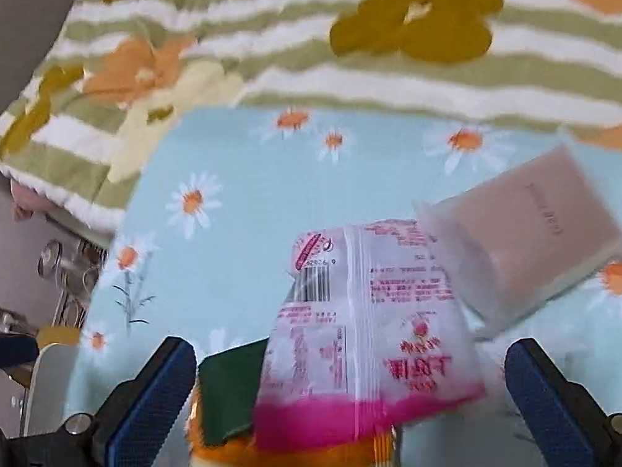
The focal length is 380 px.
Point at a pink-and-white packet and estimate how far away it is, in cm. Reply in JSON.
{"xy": [369, 345], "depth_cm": 15.5}
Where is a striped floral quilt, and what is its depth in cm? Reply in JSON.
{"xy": [520, 12], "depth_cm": 49.3}
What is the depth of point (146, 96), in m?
0.615
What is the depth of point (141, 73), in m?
0.662
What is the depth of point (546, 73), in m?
0.438
